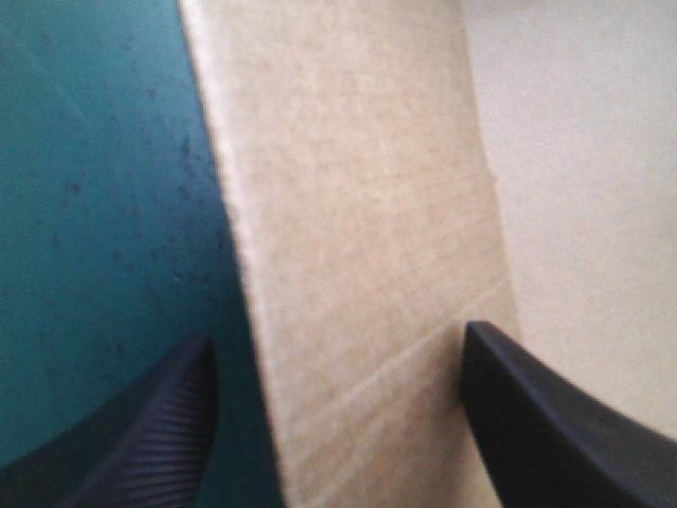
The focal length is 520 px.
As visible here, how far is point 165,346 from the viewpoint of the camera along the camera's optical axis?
191 mm

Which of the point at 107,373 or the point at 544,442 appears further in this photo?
the point at 107,373

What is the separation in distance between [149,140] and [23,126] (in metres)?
0.042

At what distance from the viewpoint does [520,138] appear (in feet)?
0.647

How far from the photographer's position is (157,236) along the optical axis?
0.189 meters

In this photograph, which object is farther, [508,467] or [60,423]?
[60,423]

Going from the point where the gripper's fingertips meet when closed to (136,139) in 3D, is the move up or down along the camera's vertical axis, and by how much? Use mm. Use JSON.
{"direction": "up", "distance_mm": 63}

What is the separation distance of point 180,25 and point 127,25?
1.8 cm

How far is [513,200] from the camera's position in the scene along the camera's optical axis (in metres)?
0.198

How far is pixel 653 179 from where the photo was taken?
20.0 centimetres

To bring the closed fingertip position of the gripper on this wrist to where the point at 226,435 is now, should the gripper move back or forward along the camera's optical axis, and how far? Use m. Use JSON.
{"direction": "forward", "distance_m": 0.073}

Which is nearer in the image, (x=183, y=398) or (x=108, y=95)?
(x=183, y=398)

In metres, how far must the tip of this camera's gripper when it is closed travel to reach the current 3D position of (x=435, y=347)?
0.023

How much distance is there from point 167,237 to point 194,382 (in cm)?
9.9

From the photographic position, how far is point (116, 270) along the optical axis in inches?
7.42

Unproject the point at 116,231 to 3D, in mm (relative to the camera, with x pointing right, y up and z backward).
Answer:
(-78, -1, -188)

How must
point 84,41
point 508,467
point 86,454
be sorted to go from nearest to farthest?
point 86,454
point 508,467
point 84,41

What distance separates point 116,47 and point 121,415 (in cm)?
14.6

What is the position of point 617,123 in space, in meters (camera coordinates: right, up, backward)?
(0.106, 0.039, -0.199)

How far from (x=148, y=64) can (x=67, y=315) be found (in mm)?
94

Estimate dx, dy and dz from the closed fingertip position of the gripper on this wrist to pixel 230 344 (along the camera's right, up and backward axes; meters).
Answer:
(-0.040, -0.011, -0.073)

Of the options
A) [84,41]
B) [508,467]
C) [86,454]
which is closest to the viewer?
[86,454]

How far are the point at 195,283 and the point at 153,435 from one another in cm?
11.1

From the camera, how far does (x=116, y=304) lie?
189mm

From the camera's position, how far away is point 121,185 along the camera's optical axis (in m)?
0.188

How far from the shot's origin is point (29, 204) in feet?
0.607

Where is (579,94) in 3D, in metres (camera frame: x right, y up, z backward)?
(0.092, 0.050, -0.198)
